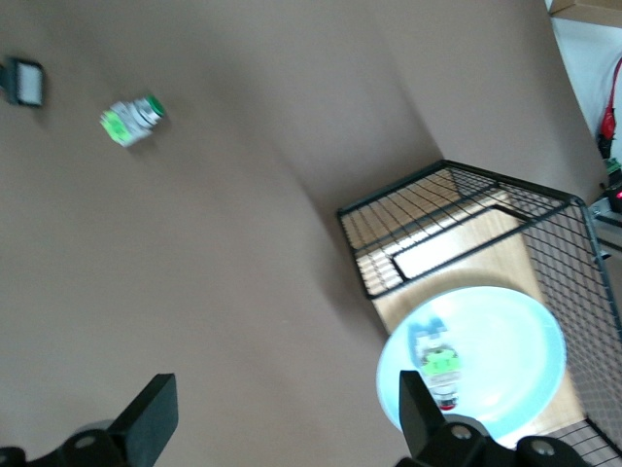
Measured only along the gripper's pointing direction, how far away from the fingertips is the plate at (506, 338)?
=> ~20.7 centimetres
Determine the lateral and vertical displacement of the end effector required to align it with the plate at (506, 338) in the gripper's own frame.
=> 20.3 centimetres right / 5.7 centimetres down
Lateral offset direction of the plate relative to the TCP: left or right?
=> right
